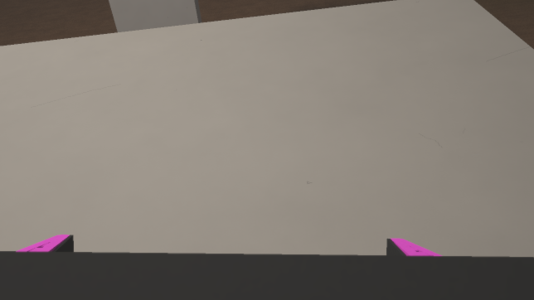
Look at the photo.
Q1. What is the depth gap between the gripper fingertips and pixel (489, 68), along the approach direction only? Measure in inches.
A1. 7.4in

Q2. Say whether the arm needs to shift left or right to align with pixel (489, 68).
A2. right

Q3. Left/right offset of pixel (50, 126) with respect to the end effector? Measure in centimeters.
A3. 13.7cm to the left

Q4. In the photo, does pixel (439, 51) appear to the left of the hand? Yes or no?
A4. no

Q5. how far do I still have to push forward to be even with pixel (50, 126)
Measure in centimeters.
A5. 19.8cm

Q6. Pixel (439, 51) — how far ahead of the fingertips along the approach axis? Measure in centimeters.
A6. 22.3cm

